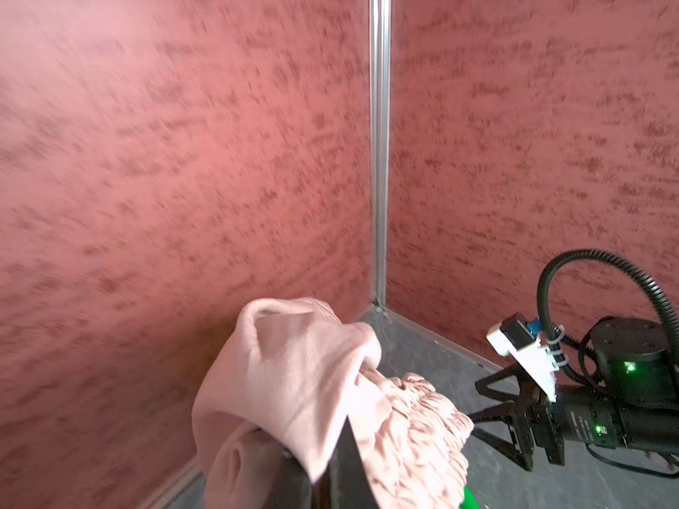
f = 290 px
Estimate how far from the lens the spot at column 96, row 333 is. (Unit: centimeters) The depth is 38.0 cm.
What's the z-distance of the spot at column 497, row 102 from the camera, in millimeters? Roughly 569 mm.
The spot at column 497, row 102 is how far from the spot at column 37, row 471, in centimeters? Estimated: 93.5 cm.
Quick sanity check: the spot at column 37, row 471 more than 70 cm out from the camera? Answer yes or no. no
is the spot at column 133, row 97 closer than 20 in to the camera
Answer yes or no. yes
